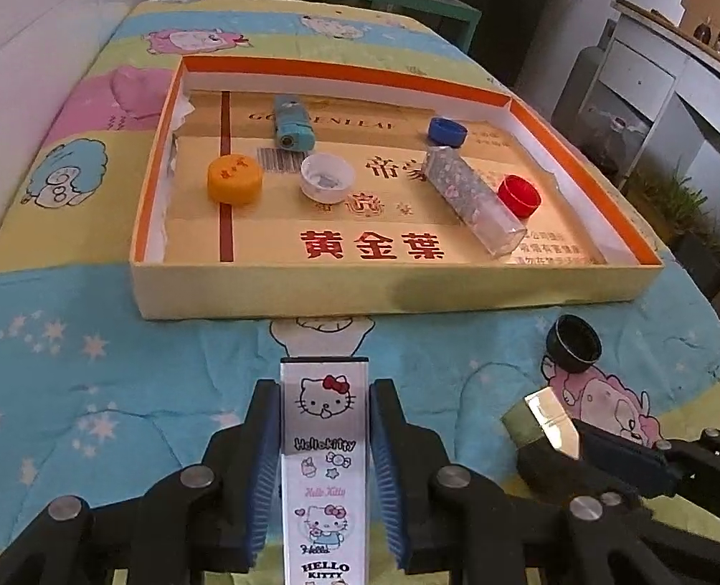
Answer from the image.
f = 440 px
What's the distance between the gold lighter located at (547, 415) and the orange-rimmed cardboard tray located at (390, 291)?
Approximately 84 millimetres.
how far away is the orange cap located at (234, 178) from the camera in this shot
Approximately 215 millimetres.
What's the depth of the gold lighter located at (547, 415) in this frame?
Approximately 164 millimetres.
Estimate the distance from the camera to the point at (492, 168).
Approximately 314 millimetres.
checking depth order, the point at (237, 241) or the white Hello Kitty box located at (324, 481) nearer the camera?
The white Hello Kitty box located at (324, 481).
